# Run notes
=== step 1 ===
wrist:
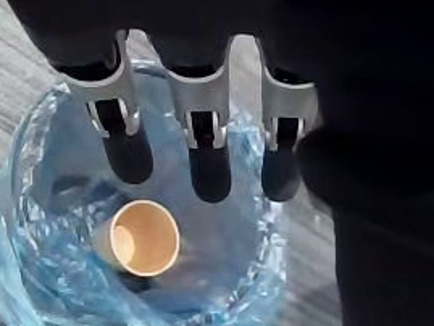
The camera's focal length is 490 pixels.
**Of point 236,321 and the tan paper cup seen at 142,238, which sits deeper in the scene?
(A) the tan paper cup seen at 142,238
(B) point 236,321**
(A) the tan paper cup seen at 142,238

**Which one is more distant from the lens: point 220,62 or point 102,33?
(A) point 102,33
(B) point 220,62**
(B) point 220,62

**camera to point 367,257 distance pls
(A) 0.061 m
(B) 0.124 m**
(A) 0.061 m

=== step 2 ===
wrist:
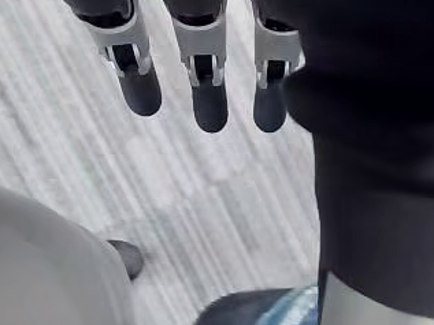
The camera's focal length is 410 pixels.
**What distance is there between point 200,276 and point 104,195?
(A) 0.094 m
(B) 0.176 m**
(B) 0.176 m

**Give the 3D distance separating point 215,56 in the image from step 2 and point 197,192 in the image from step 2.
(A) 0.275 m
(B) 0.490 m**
(B) 0.490 m

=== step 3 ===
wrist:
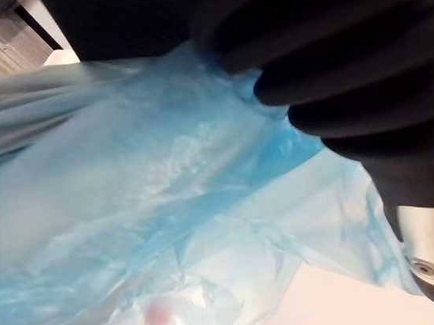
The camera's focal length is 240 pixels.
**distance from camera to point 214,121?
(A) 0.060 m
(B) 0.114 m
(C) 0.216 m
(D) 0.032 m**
(B) 0.114 m

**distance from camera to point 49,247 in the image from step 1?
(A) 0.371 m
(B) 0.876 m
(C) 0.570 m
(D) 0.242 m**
(A) 0.371 m

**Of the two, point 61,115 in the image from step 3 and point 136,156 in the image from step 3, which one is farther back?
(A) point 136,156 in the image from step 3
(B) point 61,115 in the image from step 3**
(A) point 136,156 in the image from step 3

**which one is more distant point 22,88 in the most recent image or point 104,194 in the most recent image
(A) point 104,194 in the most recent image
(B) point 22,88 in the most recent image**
(A) point 104,194 in the most recent image

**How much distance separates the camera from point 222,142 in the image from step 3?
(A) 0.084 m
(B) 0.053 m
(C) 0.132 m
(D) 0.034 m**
(C) 0.132 m

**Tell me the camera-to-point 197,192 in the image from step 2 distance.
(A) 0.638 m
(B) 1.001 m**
(A) 0.638 m

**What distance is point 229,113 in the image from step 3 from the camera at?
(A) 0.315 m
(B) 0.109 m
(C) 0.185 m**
(B) 0.109 m

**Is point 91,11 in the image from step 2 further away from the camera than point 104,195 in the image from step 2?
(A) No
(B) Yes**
(A) No

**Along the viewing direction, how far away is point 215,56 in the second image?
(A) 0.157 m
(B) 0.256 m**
(A) 0.157 m

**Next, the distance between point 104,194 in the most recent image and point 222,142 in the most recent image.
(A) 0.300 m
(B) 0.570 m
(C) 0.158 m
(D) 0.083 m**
(D) 0.083 m

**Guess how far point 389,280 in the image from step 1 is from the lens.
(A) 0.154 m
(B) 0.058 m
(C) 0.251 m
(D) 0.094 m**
(B) 0.058 m

